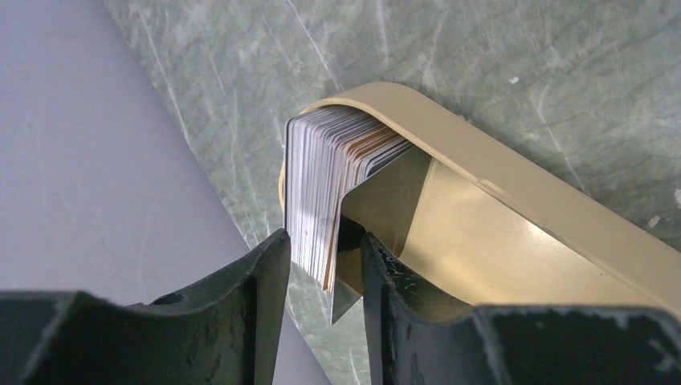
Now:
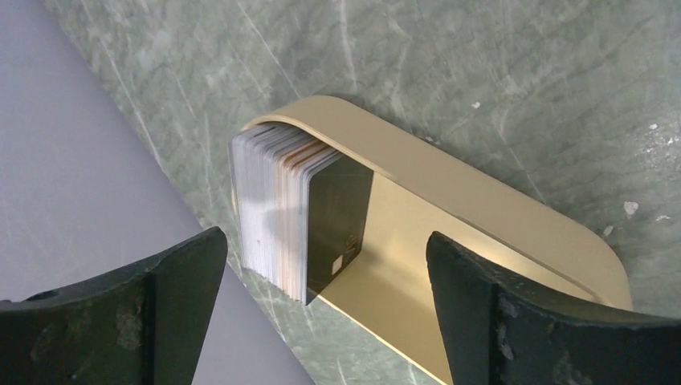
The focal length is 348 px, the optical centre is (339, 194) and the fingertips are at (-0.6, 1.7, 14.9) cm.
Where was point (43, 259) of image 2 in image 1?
[73, 225]
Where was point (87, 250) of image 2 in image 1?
[114, 220]
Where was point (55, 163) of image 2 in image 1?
[90, 133]
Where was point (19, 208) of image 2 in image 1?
[54, 171]
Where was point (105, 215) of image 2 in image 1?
[133, 187]
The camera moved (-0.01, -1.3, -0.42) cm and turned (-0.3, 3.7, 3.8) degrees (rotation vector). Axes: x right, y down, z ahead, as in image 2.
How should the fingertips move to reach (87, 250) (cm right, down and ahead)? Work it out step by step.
In image 1: (114, 220)
Lens distortion: small, but the parallax is too slight for a reliable depth
Depth by eye ≈ 28.3 cm
Right of the camera ≈ -20.8 cm
Down from the camera ≈ 4.6 cm
Offset = (right, down, depth) - fingertips = (-20.8, 4.6, 28.3) - (-0.6, 1.7, 14.9) = (-20.2, 2.9, 13.4) cm
Between the fingers? no
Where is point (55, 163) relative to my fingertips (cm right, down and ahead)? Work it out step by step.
In image 1: (90, 133)
Lens distortion: small
Without the rotation = (90, 133) rotated by (0.3, -3.7, -3.8) degrees = (50, 146)
Disparity in y = 146 - 163 = -17 px
Pixels from centre = 146 - 194 = -48 px
Depth = (focal length * move down - pixels from centre * move ahead) / disparity = (348 * (-1.3) - (-48) * (-0.42)) / (-17) = (-452.4 - 20.16) / (-17) = -472.56 / (-17) = 27.8 cm
Right of the camera ≈ -23.1 cm
Down from the camera ≈ -2.6 cm
Offset = (right, down, depth) - fingertips = (-23.1, -2.6, 27.8) - (-0.6, 1.7, 14.9) = (-22.5, -4.3, 12.9) cm
Between the fingers? no
